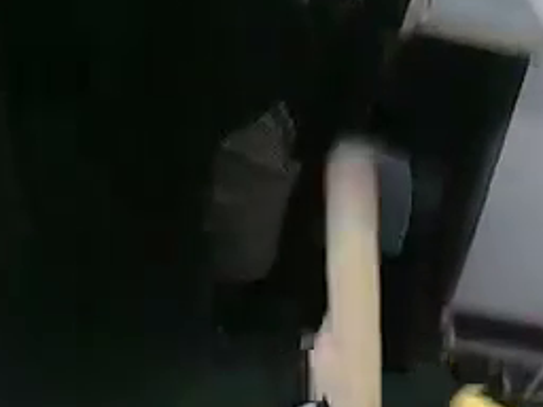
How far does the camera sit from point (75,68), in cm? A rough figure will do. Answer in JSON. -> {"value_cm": 59}
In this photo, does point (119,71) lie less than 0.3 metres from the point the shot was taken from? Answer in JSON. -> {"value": false}
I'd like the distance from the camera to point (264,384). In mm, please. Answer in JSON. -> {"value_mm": 510}
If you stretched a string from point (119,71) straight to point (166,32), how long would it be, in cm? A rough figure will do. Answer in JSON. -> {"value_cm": 4}
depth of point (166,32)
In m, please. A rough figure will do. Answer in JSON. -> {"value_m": 0.58}
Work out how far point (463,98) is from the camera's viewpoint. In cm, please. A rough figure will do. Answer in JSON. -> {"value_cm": 153}
